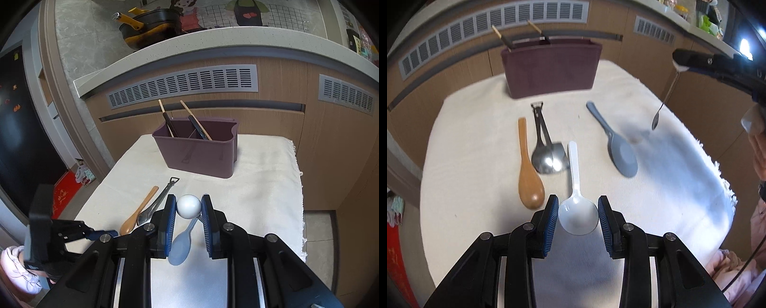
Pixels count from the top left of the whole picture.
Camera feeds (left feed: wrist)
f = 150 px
Relative to the camera, the caddy at 196,152 sits at a depth of 30.1cm.
Of the spot at 304,95 and the spot at 67,192, the more distant from the viewpoint is the spot at 67,192.
The depth of the spot at 202,203 is 11.1cm.
The vector from the caddy at 196,152 to the spot at 244,180 has a length of 12.2cm.
The distance between the lens and the spot at 301,193 is 23.4cm.
